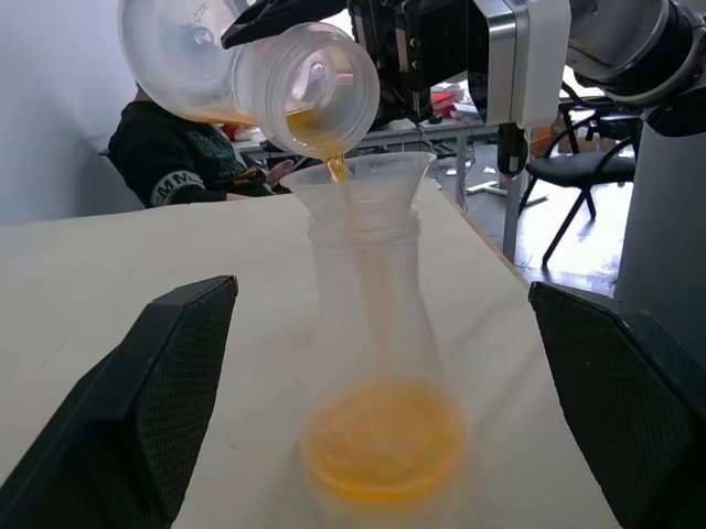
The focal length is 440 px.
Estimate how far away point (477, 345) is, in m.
0.313
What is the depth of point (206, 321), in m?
0.081
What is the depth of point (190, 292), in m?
0.083
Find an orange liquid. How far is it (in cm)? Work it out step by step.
Pixel: (383, 457)
Opposite edges: (302, 441), (463, 441)
Span in pixels = 463 - 302 = 161 px
True span ≈ 8.9 cm
Distance from the camera = focal length × true span / span in pixels = 440 × 8.9 / 161 = 24.3 cm
